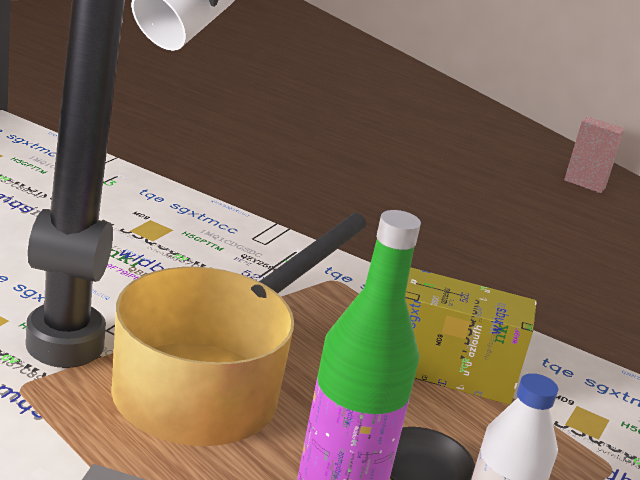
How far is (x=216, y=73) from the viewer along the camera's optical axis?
143.13 inches

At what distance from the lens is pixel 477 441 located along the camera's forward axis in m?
1.061

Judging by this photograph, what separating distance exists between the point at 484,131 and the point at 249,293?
8.497 feet

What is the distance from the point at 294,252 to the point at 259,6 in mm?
3249

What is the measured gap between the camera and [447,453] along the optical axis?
1.021 meters

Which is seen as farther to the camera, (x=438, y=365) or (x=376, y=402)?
(x=438, y=365)

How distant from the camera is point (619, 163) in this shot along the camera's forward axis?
11.449ft

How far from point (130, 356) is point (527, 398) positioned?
1.191ft

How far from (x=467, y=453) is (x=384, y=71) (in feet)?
10.027

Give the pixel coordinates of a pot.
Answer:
(208, 332)

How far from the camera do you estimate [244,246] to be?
133.8cm

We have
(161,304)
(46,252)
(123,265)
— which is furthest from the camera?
(123,265)

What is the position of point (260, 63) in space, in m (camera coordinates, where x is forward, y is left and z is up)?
(3.801, 0.213, 0.632)

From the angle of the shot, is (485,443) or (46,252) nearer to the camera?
(485,443)

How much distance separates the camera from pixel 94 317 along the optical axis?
1.081 meters

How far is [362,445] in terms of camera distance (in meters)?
0.836

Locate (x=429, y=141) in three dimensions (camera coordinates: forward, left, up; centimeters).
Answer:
(340.3, -35.1, 31.6)

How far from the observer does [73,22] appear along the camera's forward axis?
944 mm
